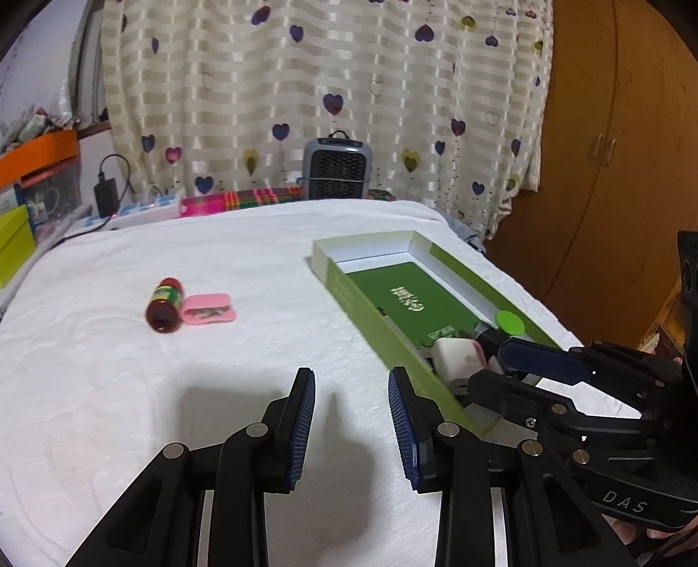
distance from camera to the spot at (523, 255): 0.93 metres
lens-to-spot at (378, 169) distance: 0.83 metres
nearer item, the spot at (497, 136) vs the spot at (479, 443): The spot at (479, 443)
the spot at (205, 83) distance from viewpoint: 0.46 metres
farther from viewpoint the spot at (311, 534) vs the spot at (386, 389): The spot at (386, 389)
